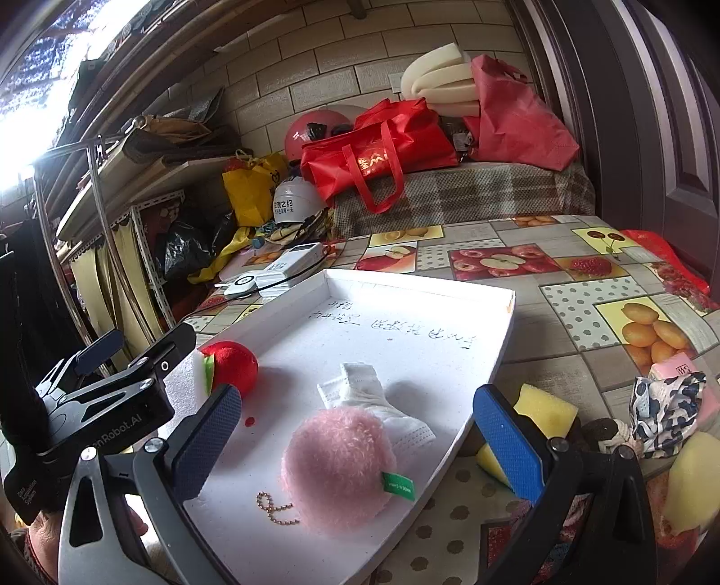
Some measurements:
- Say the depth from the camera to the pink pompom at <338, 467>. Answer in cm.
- About 9.5 centimetres.
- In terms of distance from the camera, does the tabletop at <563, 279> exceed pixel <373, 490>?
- Yes.
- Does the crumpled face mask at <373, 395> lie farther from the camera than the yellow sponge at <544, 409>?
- Yes.
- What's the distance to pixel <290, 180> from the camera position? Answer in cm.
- About 82.5 centimetres.
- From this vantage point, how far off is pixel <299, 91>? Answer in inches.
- About 33.0 inches.
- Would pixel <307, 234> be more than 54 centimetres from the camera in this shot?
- Yes.
